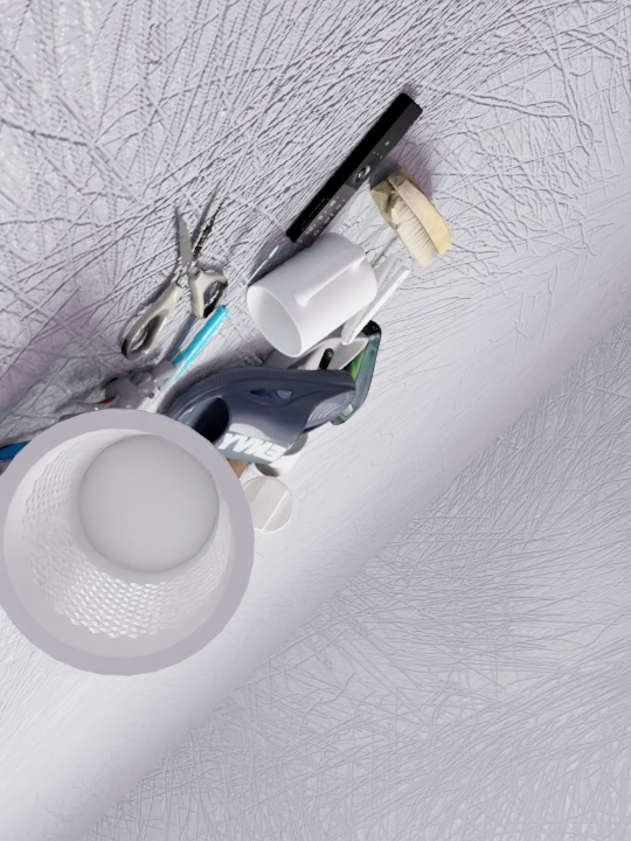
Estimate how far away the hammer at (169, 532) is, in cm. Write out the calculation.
Edge pixels: (164, 438), (164, 653)
Real span across the line of sight ≈ 25.9 cm
Span in the image = 653 - 438 = 215 px
Focal length ≈ 1070 px
Distance from the camera = focal length * real span / span in the image = 1070 * 25.9 / 215 = 128.9 cm
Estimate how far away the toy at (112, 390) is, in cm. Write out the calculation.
Edge pixels: (57, 412), (173, 378)
Real span across the line of sight ≈ 9.9 cm
Span in the image = sqrt((173 - 57)^2 + (412 - 378)^2) = 121 px
Distance from the camera = focal length * real span / span in the image = 1070 * 9.9 / 121 = 87.5 cm
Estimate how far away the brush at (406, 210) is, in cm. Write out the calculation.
Edge pixels: (381, 176), (440, 254)
Real span across the line of sight ≈ 9.3 cm
Span in the image = sqrt((440 - 381)^2 + (254 - 176)^2) = 98 px
Distance from the camera = focal length * real span / span in the image = 1070 * 9.3 / 98 = 101.5 cm
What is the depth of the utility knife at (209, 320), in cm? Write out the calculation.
Edge pixels: (267, 258), (164, 391)
Real span across the line of sight ≈ 14.0 cm
Span in the image = sqrt((267 - 164)^2 + (391 - 258)^2) = 168 px
Distance from the camera = focal length * real span / span in the image = 1070 * 14.0 / 168 = 89.2 cm
